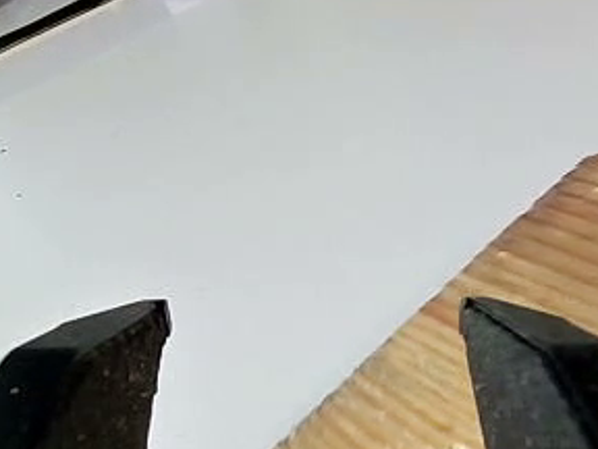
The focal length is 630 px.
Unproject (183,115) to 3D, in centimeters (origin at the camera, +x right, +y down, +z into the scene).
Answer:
(-6.6, -6.2, 36.7)

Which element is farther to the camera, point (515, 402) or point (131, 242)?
point (131, 242)

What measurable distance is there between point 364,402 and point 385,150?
0.153m

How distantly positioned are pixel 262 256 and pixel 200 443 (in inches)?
3.23

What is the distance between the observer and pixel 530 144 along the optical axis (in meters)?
0.247

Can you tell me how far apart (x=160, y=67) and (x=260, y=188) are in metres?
0.207

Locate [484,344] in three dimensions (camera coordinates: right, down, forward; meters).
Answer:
(0.027, 0.017, 0.089)

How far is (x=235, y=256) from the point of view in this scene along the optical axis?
0.799 feet

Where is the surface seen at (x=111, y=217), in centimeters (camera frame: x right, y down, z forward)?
(-8.9, -0.3, 29.8)

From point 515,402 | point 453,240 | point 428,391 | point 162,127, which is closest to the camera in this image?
point 515,402

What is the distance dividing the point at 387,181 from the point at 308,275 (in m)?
0.058

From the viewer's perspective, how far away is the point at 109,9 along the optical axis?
0.635 meters

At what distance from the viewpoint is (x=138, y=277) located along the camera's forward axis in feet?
0.826

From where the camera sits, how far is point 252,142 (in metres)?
0.316

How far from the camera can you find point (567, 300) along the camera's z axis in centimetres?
14.9

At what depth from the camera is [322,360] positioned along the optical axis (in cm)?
18.9

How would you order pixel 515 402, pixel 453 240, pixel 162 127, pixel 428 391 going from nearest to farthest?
pixel 515 402 < pixel 428 391 < pixel 453 240 < pixel 162 127

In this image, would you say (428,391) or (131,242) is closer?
(428,391)

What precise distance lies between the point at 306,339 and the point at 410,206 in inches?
2.81

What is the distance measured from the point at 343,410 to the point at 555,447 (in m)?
0.079

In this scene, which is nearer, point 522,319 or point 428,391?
point 522,319

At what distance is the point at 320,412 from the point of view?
0.145 metres

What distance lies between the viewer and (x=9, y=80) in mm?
532
